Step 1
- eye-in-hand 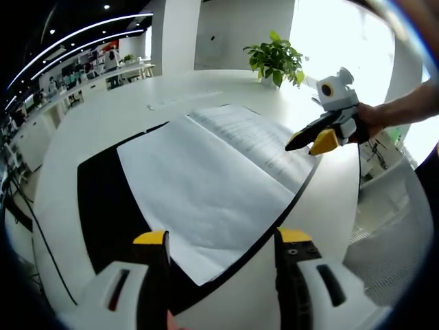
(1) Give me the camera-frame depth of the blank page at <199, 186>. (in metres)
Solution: 0.202 m.
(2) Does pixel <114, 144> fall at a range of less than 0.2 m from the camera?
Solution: No.
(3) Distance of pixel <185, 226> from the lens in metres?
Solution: 0.160 m.
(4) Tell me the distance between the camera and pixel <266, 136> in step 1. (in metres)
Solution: 0.306 m.
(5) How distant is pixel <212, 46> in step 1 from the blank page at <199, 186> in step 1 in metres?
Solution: 3.470 m.
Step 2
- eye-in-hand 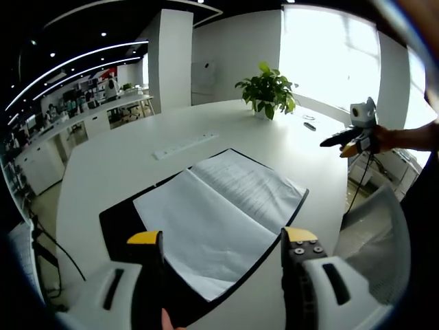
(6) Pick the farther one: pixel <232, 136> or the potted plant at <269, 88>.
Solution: The potted plant at <269, 88>.
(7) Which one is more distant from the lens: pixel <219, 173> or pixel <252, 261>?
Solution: Pixel <219, 173>.
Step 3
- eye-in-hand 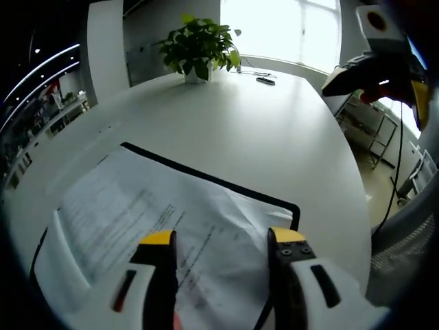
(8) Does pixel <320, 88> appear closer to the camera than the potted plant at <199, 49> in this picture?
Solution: No.
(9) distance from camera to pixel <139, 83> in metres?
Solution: 2.496 m.
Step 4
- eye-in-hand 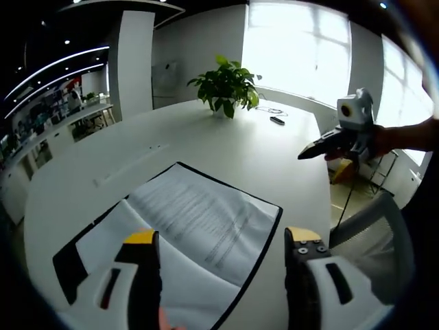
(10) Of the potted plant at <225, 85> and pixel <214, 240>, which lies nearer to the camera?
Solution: Pixel <214, 240>.
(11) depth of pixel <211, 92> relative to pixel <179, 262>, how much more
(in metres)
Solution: 0.521 m.
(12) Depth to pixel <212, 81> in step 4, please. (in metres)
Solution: 0.700 m.
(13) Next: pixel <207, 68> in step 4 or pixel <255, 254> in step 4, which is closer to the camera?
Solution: Pixel <255, 254> in step 4.
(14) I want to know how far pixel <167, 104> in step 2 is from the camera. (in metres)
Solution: 2.599 m.
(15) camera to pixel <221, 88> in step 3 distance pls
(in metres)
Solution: 0.509 m.
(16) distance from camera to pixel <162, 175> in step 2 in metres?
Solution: 0.404 m.
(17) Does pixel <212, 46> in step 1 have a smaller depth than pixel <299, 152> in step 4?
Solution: No.
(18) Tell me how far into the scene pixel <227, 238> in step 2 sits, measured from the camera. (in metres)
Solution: 0.252 m.
